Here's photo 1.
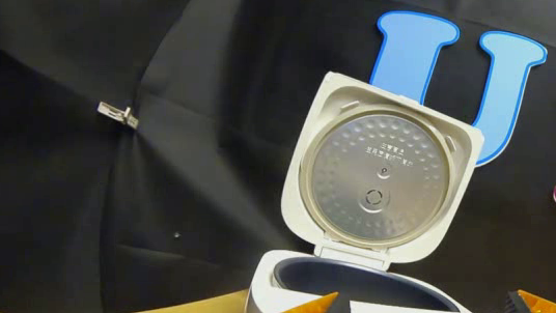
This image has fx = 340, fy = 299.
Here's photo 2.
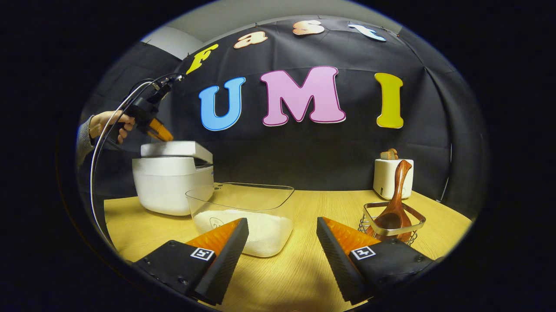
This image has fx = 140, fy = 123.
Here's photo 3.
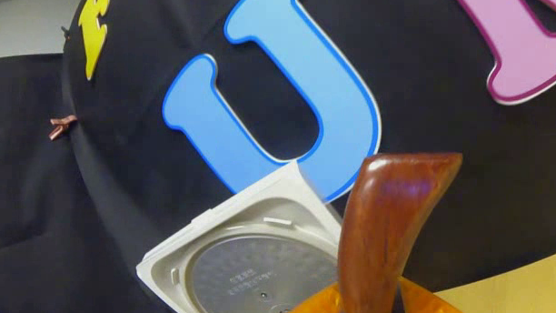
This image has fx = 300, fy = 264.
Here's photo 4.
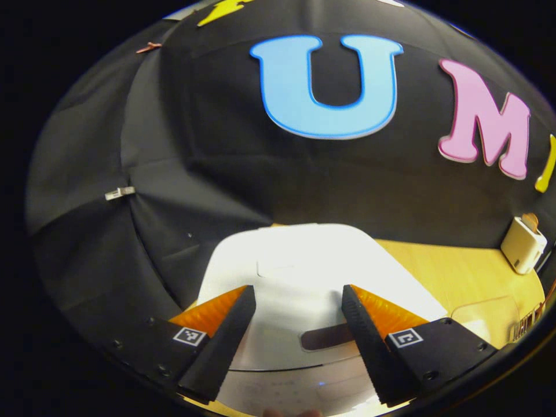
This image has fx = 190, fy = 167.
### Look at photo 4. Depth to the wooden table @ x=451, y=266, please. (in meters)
It's roughly 0.343 metres from the lens.

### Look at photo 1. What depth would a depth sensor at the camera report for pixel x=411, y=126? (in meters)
Roughly 0.402 metres from the viewpoint.

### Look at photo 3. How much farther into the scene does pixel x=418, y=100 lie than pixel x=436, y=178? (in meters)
Just about 0.194 metres.

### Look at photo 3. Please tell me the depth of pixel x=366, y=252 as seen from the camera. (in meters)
Estimated at 0.080 metres.

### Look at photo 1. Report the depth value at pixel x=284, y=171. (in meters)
I'd say 0.688 metres.

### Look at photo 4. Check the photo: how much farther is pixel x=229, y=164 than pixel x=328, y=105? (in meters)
Pixel x=229, y=164 sits 0.189 metres further back.

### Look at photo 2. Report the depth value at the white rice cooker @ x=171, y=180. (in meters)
Depth: 0.282 metres.

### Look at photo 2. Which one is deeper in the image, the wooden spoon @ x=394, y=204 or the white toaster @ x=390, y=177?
The farther one is the white toaster.

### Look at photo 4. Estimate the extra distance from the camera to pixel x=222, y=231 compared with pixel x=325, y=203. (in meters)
0.185 metres farther.

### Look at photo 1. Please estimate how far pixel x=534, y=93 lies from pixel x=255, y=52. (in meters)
It comes to 0.590 metres.

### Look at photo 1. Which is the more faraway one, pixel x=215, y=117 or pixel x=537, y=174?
Pixel x=215, y=117.

